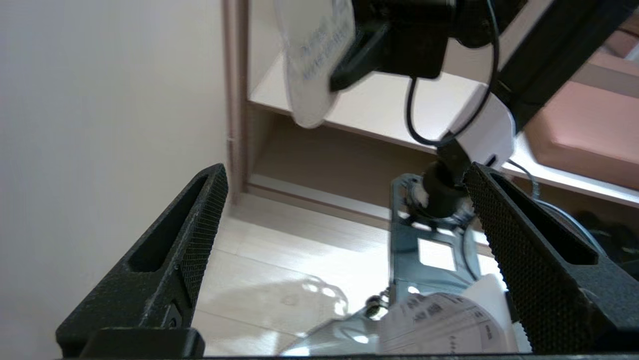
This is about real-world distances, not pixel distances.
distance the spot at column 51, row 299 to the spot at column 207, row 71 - 18 inches
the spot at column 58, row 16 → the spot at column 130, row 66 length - 4 inches
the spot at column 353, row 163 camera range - 52 inches
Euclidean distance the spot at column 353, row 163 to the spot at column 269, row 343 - 29 inches
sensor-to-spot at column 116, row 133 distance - 16 inches
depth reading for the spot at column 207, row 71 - 25 inches
